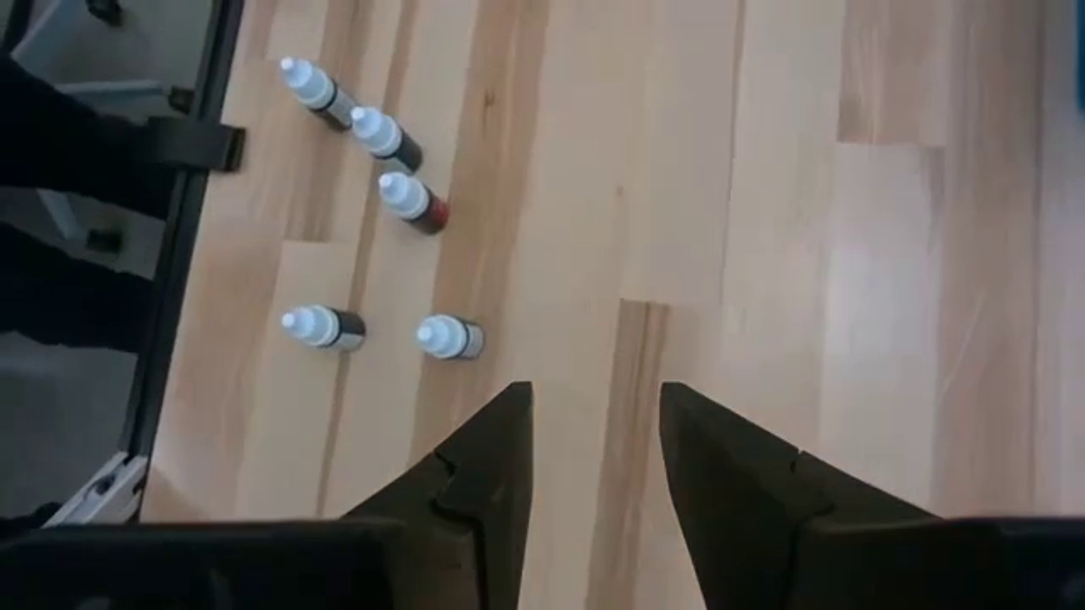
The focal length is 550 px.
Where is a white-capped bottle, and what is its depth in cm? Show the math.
Position in the image: (329, 329)
Edges: (321, 348), (325, 306)
Size in the image = sqrt((325 - 321)^2 + (348 - 306)^2) = 42 px
Real size: about 1.9 cm
Depth = focal length * real size / size in the image = 550 * 1.9 / 42 = 24.9 cm
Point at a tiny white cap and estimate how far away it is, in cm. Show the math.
Position in the image: (404, 195)
Edges: (383, 174), (421, 212)
Size in the image = sqrt((421 - 383)^2 + (212 - 174)^2) = 54 px
Real size: about 2.3 cm
Depth = focal length * real size / size in the image = 550 * 2.3 / 54 = 23.4 cm
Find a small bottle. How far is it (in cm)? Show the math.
Position in the image: (450, 338)
Edges: (444, 357), (454, 318)
Size in the image = sqrt((454 - 444)^2 + (357 - 318)^2) = 40 px
Real size: about 1.7 cm
Depth = focal length * real size / size in the image = 550 * 1.7 / 40 = 23.4 cm
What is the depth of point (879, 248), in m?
0.233
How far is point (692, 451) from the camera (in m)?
0.087
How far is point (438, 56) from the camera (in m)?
0.286
